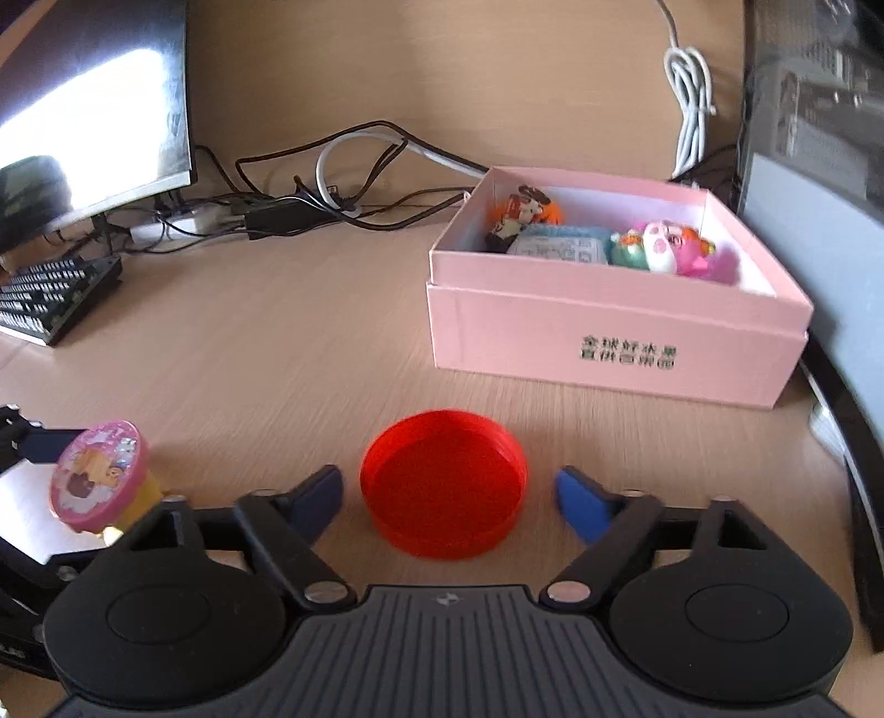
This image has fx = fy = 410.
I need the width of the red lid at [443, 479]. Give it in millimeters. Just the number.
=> 58
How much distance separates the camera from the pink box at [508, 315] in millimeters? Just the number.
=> 187
